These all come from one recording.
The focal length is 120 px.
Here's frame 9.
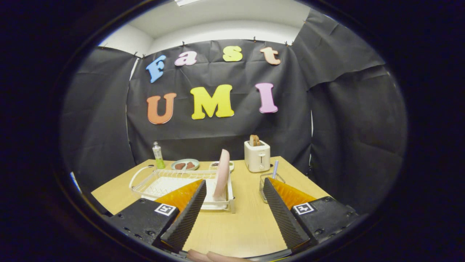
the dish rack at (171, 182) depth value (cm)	47.3
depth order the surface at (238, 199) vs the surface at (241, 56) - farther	surface at (241, 56)
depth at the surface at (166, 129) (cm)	87.4
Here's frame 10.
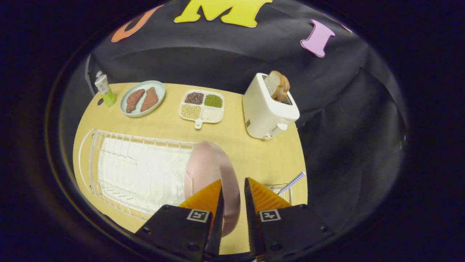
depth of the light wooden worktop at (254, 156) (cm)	40.5
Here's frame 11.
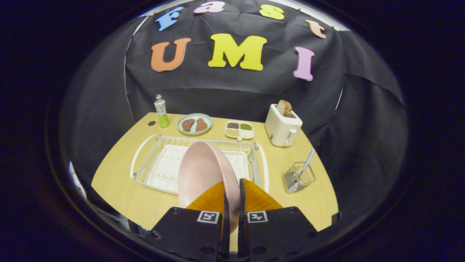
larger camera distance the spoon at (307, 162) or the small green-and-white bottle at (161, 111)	small green-and-white bottle
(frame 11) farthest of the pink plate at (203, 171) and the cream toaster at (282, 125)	cream toaster
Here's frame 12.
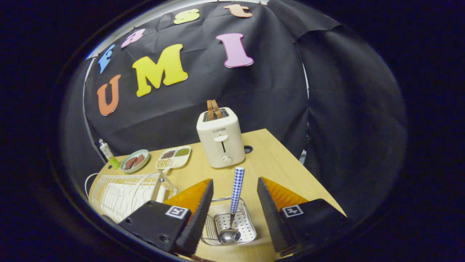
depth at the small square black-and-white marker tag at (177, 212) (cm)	5.7
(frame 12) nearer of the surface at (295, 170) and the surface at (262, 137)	surface at (295, 170)
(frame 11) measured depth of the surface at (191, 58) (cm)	55.9
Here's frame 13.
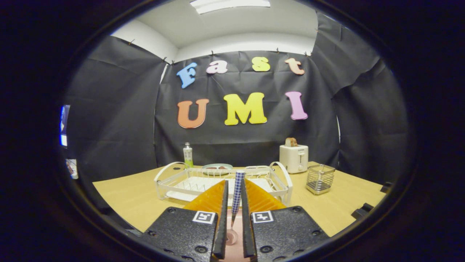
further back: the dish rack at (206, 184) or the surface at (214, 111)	surface at (214, 111)
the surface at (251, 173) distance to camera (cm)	53.9
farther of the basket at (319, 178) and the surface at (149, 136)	surface at (149, 136)
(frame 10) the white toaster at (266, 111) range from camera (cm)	32.2
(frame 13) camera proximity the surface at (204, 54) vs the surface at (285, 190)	surface at (285, 190)
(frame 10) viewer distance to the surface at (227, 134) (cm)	42.2
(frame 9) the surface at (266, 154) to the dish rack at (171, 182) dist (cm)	53.0
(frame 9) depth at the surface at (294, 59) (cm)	86.9
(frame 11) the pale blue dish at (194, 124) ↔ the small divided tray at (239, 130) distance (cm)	27.1
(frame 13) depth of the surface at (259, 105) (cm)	95.5
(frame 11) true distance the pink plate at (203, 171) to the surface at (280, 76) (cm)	76.8
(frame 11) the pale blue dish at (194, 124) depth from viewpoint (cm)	68.0
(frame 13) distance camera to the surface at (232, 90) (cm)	98.9
